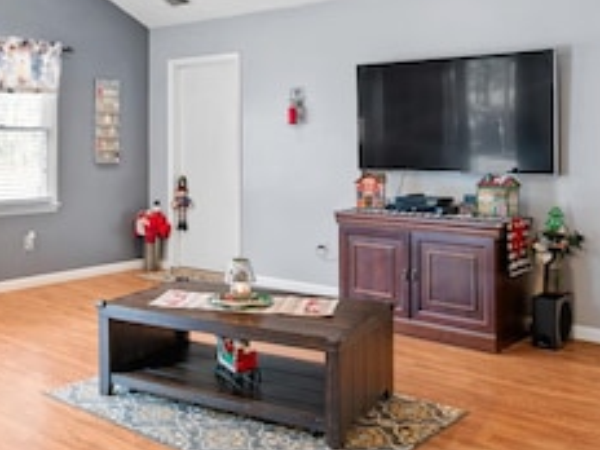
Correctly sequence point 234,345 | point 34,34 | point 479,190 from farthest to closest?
1. point 34,34
2. point 479,190
3. point 234,345

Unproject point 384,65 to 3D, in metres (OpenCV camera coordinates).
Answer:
(0.58, -1.15, 5.49)

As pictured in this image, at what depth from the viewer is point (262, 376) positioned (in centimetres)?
359

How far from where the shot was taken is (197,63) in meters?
6.73

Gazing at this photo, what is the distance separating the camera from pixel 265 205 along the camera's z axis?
21.1 ft

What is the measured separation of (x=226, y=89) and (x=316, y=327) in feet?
12.5

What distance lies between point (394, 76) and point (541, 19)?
1.02 metres

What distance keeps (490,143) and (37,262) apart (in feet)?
12.1

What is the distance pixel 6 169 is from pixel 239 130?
6.54 ft

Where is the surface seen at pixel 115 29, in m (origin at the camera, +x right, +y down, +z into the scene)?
(-1.71, -1.80, 6.69)

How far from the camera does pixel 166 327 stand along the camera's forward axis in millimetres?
3532

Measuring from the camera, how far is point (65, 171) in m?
6.39

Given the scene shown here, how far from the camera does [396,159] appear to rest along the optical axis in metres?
5.51

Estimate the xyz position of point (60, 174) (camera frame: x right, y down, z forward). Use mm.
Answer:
(-2080, -437, 6344)

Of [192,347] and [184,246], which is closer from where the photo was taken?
[192,347]

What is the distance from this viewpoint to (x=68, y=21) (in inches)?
245

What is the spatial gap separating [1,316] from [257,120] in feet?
8.55

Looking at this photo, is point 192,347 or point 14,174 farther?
point 14,174

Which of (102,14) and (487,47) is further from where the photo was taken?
(102,14)

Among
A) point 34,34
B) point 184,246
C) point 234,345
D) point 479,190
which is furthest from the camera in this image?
point 184,246

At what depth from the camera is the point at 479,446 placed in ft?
11.0

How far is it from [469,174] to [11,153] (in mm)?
3555

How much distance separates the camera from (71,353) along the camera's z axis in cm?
439
